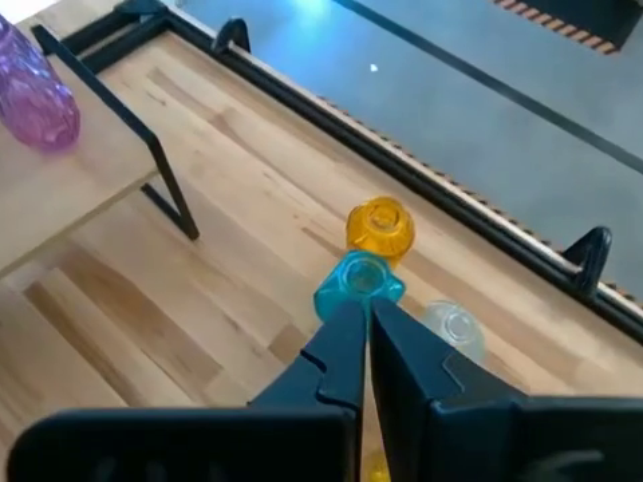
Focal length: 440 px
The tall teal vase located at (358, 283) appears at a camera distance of 379 mm.
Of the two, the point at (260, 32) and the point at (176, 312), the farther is the point at (260, 32).
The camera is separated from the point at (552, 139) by 1776 mm.
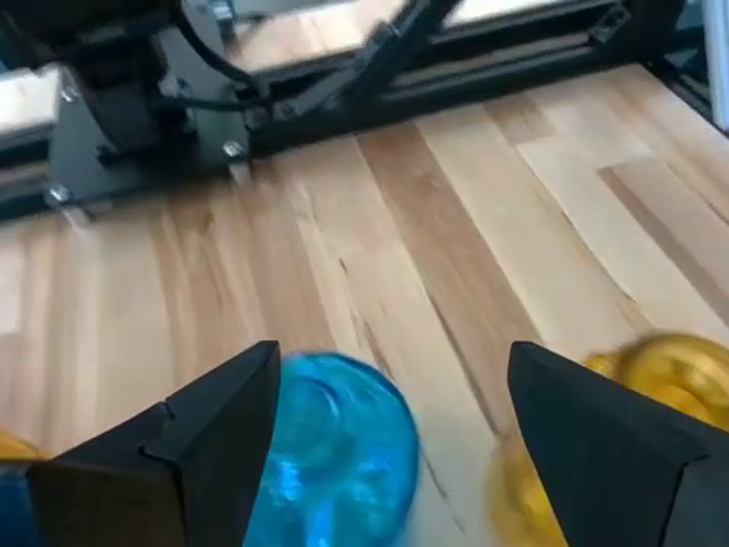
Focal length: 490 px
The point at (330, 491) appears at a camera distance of 123 mm.
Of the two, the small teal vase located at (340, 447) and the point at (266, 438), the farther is the small teal vase located at (340, 447).
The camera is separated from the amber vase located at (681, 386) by 118 mm.
